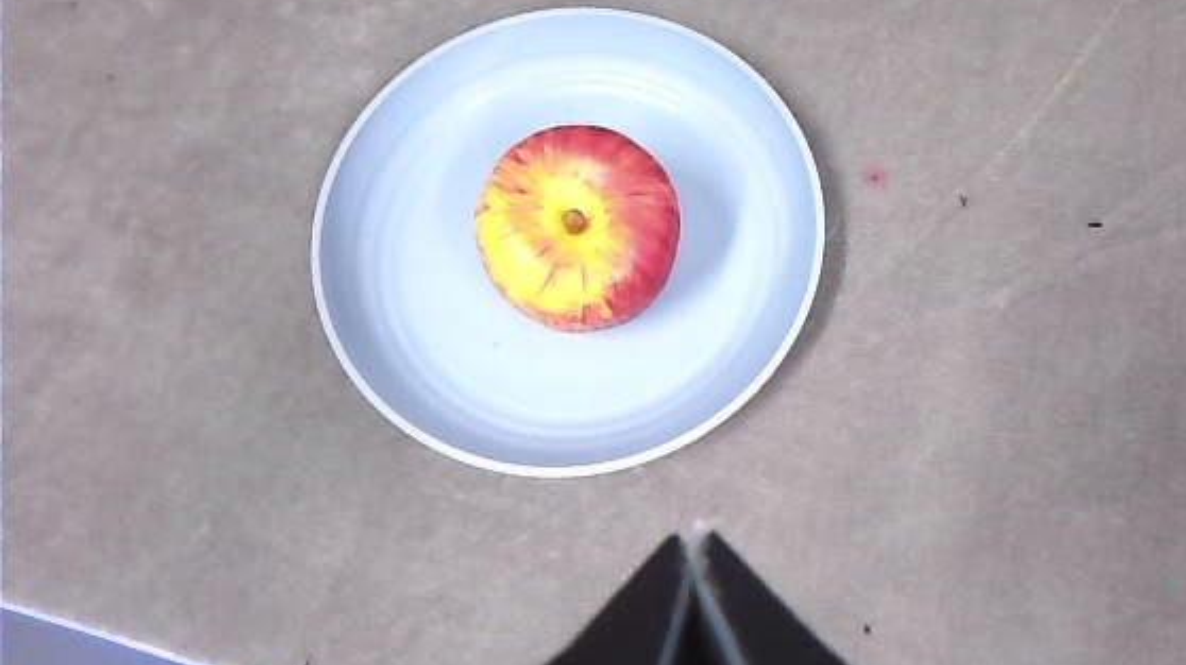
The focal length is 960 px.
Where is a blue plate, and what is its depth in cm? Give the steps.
Location: (502, 391)
Opposite edges: (313, 242), (823, 242)
Size in the image = 823 − 313 = 510 px
Physical size ≈ 19.8 cm
Depth = focal length × physical size ÷ size in the image = 960 × 19.8 ÷ 510 = 37.3 cm
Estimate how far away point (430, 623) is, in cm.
35.4
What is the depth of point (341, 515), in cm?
36.7
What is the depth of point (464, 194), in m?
0.403
